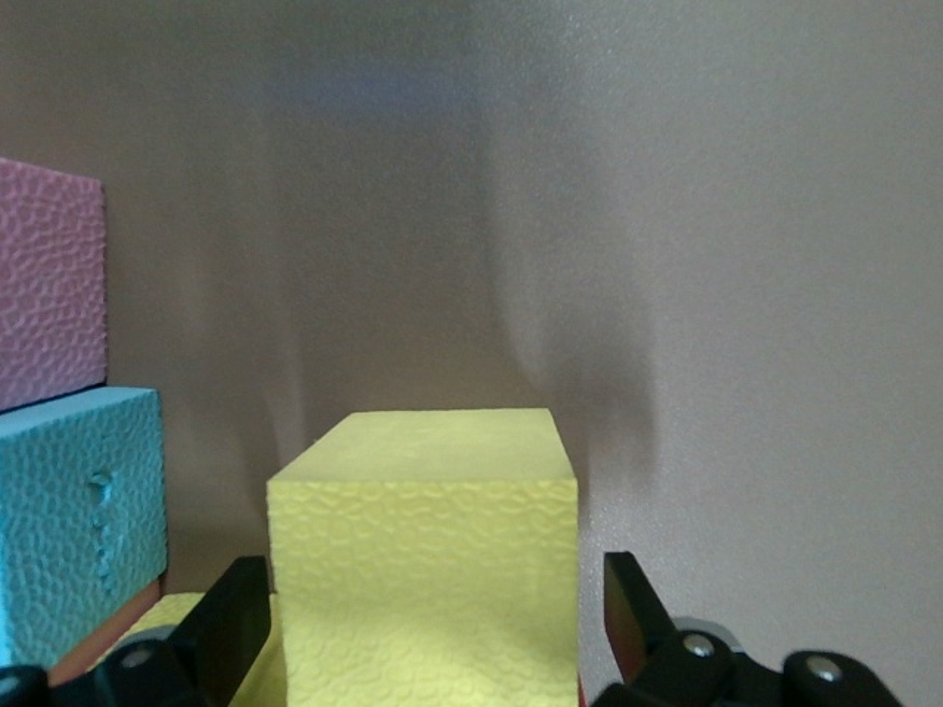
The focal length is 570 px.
Q: Sideways adjustment for the pink block at (x=52, y=282) in centimeters? Return JSON. Use signs: + is right.
A: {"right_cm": -10.1}
Q: How far sideways, vertically and forward or back is the light blue block at (x=74, y=516) from the tool tip in centimeters? Return JSON. Positive means right and up and forward.
A: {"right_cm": -8.9, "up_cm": 2.3, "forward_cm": -2.1}
Q: Does the hand have to go higher or lower in its camera image to point at the pink block at (x=52, y=282)? Return JSON.
A: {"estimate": "up"}
Q: The gripper tips — how far from the yellow block at (x=429, y=516) in centimeters? Return JSON.
A: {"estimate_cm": 6.3}
